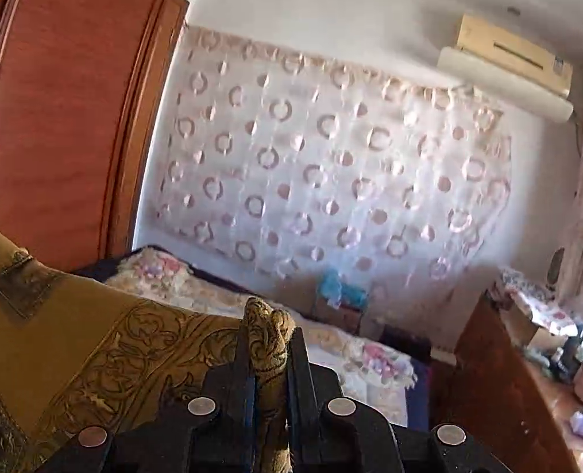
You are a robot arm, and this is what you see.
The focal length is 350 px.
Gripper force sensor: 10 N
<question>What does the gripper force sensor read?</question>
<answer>10 N</answer>
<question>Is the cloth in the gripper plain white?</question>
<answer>No, it is a brownish-gold patterned cloth.</answer>
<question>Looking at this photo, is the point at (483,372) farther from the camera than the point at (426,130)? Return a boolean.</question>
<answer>false</answer>
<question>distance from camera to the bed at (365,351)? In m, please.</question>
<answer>approximately 1.58 metres</answer>
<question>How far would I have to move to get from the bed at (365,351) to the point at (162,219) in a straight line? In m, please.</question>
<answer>approximately 1.70 metres</answer>
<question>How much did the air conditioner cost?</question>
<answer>Can't tell from the photo.</answer>
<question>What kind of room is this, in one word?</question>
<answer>Bedroom</answer>
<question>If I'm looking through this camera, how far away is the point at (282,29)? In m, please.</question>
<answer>approximately 2.07 metres</answer>
